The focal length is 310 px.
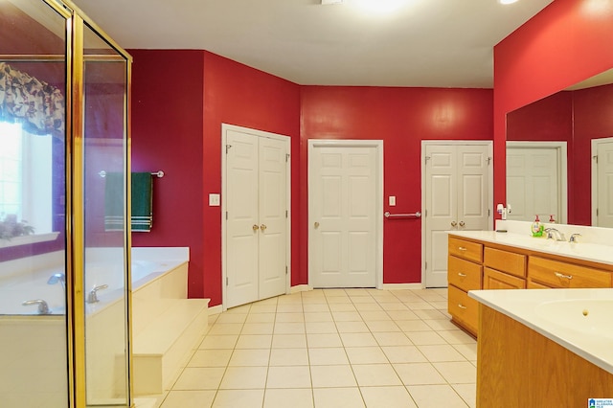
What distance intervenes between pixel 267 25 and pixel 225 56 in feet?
2.51

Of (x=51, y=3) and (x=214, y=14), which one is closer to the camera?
(x=51, y=3)

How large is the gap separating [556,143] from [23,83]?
11.3 ft

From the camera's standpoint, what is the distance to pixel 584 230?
2100 millimetres

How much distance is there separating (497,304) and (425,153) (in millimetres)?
3481

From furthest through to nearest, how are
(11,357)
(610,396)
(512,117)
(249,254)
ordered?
1. (249,254)
2. (512,117)
3. (11,357)
4. (610,396)

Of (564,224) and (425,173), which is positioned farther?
(425,173)

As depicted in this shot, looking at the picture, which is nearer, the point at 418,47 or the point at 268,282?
the point at 418,47

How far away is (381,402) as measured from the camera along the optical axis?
176 cm

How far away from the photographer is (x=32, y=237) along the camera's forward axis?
60.9 inches

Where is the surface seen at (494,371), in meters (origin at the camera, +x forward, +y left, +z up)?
(0.94, -0.57, -0.50)

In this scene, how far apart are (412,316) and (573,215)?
5.29 ft

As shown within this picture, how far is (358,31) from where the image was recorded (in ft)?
9.12

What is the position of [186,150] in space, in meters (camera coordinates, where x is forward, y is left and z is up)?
(3.08, 1.19, 0.53)

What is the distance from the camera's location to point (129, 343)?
5.29ft

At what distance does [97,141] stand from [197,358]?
5.36 ft

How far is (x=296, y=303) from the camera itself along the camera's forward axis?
3537 mm

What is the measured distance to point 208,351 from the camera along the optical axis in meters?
2.38

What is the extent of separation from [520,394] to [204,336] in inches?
94.8

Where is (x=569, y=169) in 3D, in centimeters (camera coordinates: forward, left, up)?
(222, -188, 25)

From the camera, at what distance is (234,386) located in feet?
6.31

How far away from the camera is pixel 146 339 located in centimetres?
201

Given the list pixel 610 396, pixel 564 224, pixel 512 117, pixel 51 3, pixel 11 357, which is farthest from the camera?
pixel 512 117
